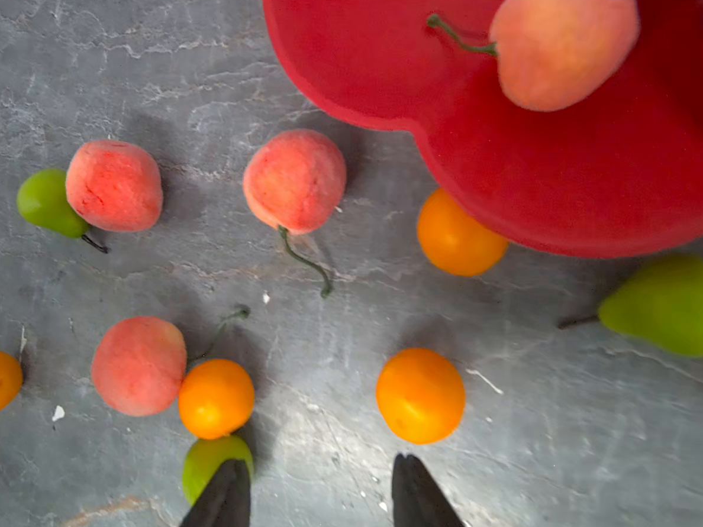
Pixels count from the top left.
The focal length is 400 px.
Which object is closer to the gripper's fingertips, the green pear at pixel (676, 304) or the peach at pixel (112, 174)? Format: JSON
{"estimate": "green pear"}
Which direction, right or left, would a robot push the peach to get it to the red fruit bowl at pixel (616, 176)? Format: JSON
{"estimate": "right"}
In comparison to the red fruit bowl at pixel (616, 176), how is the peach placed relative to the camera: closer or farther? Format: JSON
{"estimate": "farther"}
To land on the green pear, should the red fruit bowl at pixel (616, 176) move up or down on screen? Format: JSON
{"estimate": "down"}
